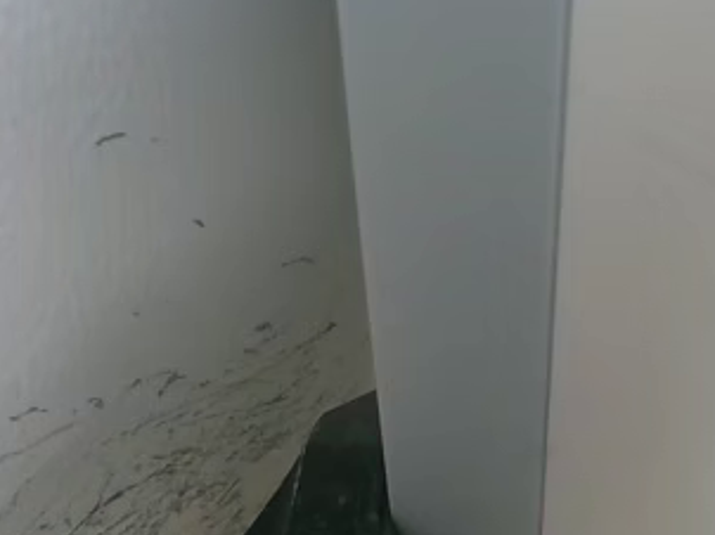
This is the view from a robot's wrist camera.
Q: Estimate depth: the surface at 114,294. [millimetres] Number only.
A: 93
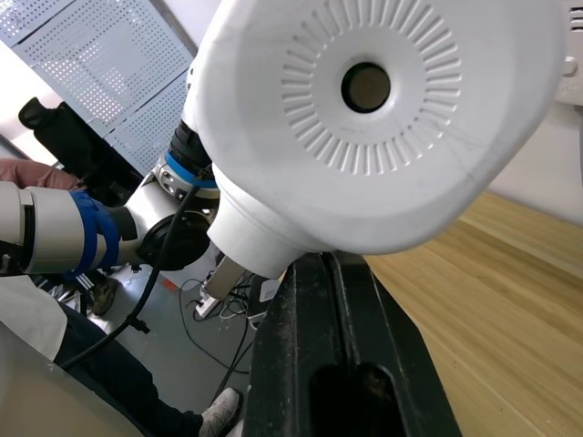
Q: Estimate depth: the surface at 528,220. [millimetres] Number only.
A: 428
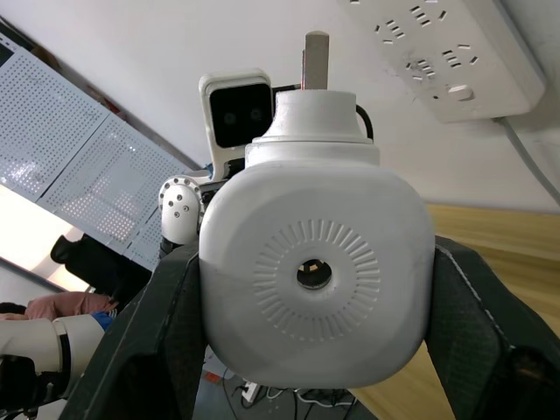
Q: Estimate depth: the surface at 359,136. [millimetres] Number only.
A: 90
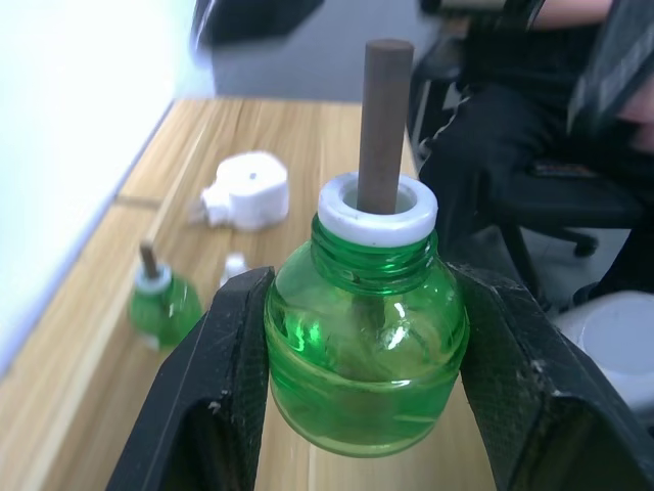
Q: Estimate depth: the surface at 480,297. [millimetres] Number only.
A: 77
